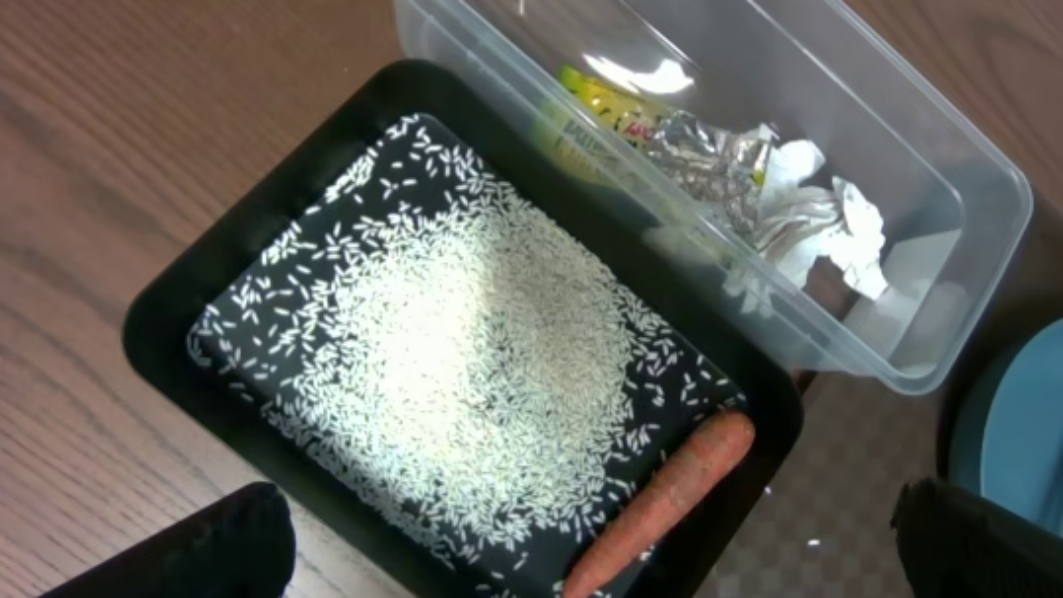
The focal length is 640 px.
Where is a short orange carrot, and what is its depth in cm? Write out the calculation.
Position in the image: (661, 510)
Edges: (638, 493), (673, 528)
Size in the image = sqrt((673 - 638)**2 + (528 - 493)**2) = 49 px
Physical size ~ 2.4 cm
Distance from the camera = focal length * physical size / size in the image = 640 * 2.4 / 49 = 31.3 cm
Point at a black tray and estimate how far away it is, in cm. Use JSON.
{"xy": [172, 306], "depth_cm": 28.0}
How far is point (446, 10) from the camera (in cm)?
25.5
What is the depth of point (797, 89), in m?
0.352
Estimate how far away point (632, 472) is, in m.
0.335
